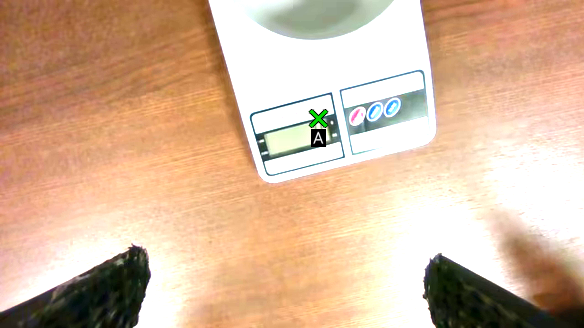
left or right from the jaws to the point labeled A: right
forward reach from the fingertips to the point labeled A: 160 mm
